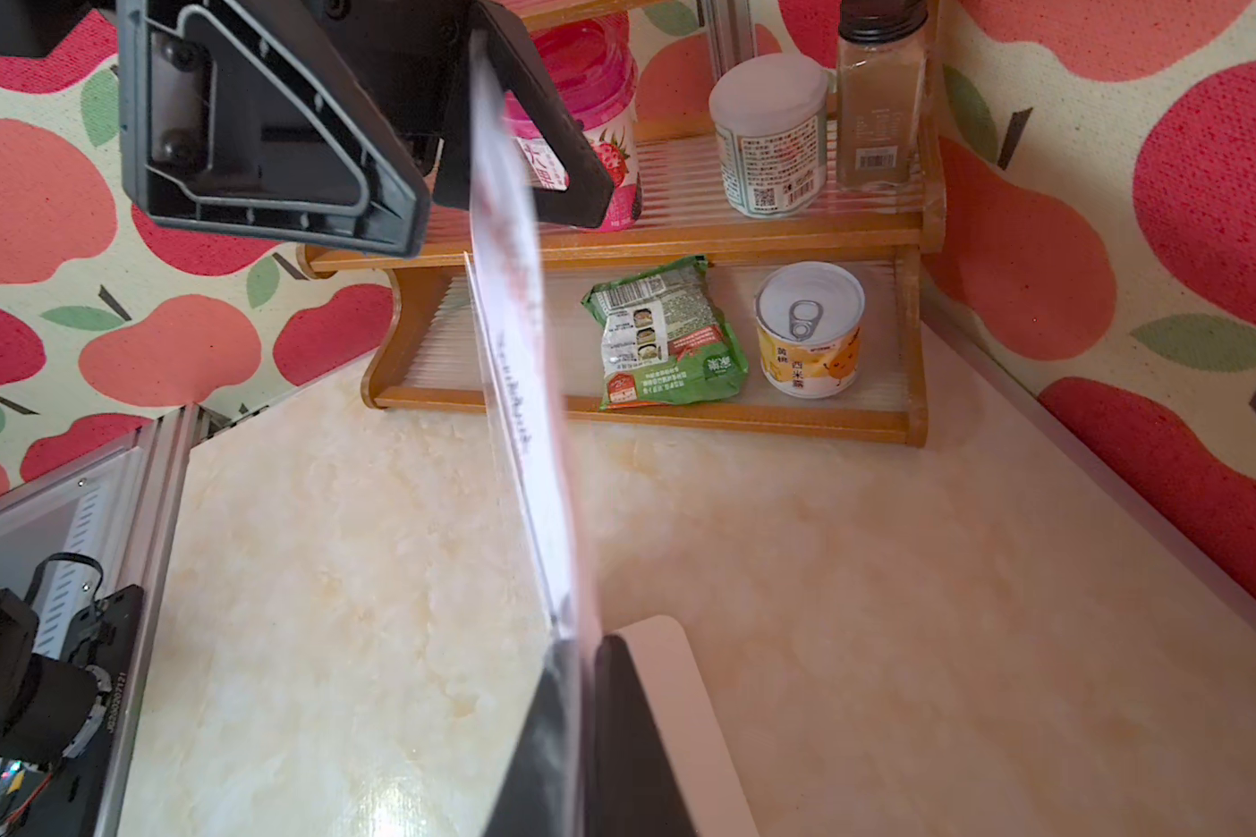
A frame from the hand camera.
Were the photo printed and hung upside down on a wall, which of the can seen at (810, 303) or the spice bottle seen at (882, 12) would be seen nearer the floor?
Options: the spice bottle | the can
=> the spice bottle
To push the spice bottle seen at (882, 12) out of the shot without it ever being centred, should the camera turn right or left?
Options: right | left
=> left
